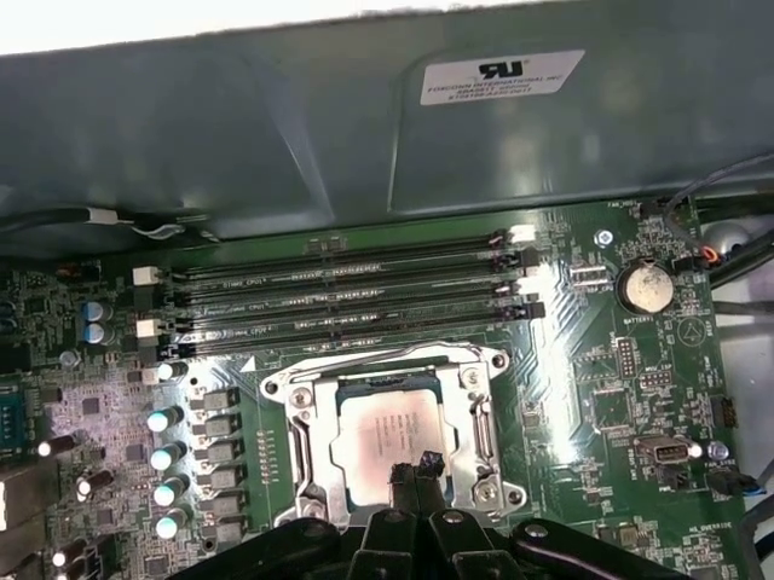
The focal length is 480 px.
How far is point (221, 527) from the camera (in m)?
0.19
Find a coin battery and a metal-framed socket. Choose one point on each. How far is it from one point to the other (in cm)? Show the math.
Coin battery: at (643, 286), depth ≈ 20.0 cm
Metal-framed socket: at (298, 440), depth ≈ 19.4 cm
Offset in the image plane ≈ 15.7 cm
Depth offset = 20.0 - 19.4 = 0.6 cm
Straight-line distance = sqrt(offset in the image plane^2 + depth offset^2) = sqrt(15.7^2 + 0.6^2) = 15.7 cm
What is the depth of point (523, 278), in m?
0.19
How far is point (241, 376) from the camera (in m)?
0.20
